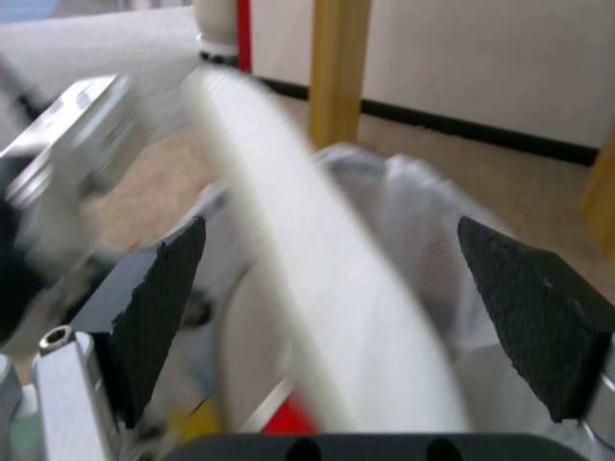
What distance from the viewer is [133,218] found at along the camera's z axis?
0.720m

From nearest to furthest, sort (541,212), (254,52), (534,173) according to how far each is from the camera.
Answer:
(541,212)
(534,173)
(254,52)

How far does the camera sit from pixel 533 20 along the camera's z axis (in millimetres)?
986

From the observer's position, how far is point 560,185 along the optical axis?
93.6 centimetres

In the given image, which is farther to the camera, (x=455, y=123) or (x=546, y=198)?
(x=455, y=123)

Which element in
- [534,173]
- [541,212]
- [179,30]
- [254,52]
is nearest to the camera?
[541,212]

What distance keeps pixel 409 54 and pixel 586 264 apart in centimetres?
77.6

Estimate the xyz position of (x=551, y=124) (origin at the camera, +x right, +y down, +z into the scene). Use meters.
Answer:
(0.850, -0.275, 1.056)

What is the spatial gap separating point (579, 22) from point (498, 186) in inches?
18.84

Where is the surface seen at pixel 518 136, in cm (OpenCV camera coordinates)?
(76.0, -25.2, 109.5)

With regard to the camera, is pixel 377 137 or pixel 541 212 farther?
pixel 377 137

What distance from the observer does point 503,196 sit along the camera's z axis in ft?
2.835

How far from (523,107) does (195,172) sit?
1.112 meters

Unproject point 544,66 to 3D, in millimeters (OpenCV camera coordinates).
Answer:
(793, -408, 1014)

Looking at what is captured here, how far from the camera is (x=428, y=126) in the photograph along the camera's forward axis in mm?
1209

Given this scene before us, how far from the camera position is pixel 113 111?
0.163m

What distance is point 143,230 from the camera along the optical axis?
69.2cm

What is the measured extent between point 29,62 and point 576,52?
239.5cm

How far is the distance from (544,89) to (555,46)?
101mm

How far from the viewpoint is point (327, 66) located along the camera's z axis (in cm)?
66.4

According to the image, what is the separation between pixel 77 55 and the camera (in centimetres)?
176.1

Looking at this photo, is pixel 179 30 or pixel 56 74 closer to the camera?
pixel 56 74

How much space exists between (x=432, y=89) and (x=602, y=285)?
0.739 metres
